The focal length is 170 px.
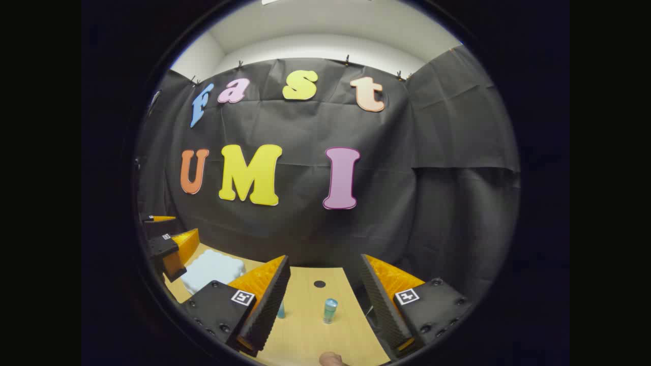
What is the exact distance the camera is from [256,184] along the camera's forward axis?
0.738 m

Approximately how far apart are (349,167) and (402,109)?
569 mm

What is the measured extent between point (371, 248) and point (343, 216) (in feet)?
0.855

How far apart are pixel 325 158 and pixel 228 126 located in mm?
557

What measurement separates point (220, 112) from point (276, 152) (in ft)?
1.535

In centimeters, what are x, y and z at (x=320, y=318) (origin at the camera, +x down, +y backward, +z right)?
(50.0, -46.1, -0.7)

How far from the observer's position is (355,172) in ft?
2.494

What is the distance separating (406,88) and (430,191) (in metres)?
0.790

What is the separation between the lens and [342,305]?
0.553m

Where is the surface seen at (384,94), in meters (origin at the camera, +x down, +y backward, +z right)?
(-0.687, -0.752, 0.363)

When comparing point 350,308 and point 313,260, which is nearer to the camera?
point 350,308

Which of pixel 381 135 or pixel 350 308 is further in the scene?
pixel 381 135

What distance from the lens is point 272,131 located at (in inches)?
28.38

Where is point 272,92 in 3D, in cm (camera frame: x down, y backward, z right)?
(-63.5, -69.0, -26.5)

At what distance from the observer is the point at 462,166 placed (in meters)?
0.561

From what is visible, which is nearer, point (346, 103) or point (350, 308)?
point (350, 308)

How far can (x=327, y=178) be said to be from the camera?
2.471 feet

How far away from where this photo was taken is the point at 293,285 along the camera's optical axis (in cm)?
66.0

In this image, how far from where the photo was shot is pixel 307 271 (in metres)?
0.793

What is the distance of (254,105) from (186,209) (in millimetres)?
763

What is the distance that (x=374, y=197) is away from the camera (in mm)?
808
